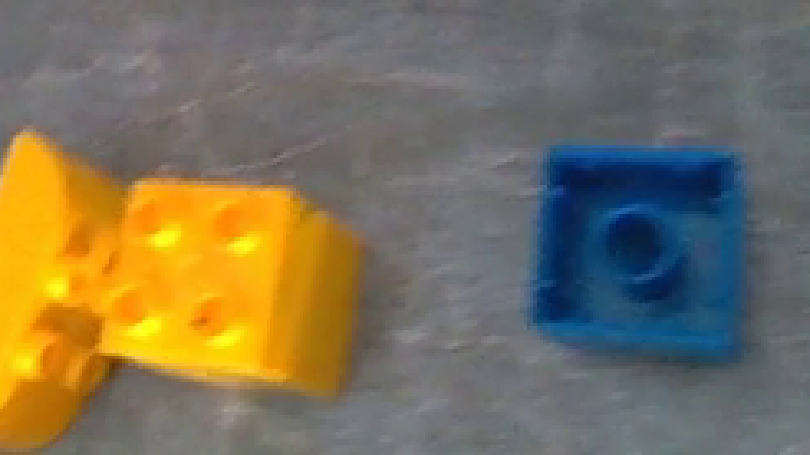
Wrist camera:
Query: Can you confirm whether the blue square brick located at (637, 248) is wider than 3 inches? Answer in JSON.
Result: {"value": false}
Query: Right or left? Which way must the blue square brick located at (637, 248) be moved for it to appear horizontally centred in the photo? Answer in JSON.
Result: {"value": "left"}
